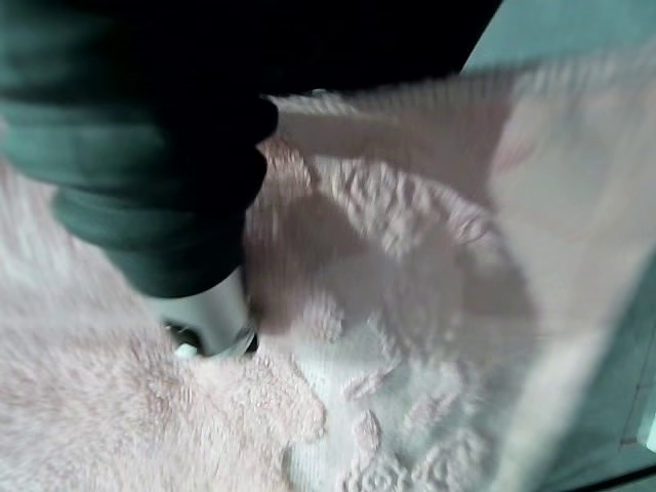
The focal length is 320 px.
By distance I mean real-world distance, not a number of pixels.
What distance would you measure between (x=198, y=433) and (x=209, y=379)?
0.81 inches

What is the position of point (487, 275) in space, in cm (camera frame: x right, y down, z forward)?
(8.1, 0.6, 14.8)

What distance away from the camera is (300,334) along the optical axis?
11.8 centimetres

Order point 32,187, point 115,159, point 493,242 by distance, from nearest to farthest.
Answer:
point 115,159 → point 32,187 → point 493,242

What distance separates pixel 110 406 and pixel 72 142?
9.9 centimetres

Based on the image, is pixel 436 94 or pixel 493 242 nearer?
pixel 436 94

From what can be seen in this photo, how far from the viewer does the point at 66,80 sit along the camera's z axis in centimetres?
4.8

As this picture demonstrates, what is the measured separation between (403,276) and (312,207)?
4.3 centimetres

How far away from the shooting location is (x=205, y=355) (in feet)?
0.29

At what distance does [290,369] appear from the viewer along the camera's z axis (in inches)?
4.69

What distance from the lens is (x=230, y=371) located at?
119 mm

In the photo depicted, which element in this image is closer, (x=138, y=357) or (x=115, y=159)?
(x=115, y=159)

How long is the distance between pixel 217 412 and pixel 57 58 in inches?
4.44

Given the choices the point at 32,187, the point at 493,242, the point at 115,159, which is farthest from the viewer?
the point at 493,242

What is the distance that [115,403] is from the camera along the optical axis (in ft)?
0.38

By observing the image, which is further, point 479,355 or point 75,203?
point 479,355

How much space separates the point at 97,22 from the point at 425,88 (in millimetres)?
92

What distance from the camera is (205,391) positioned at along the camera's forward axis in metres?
0.12

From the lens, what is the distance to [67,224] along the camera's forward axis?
0.07 m

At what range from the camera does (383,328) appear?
0.405 ft

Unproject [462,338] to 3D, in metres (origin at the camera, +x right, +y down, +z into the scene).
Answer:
(0.068, 0.035, 0.146)

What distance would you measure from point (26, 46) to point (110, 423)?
118mm

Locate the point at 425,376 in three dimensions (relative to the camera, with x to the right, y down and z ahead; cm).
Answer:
(5.0, 5.0, 14.1)
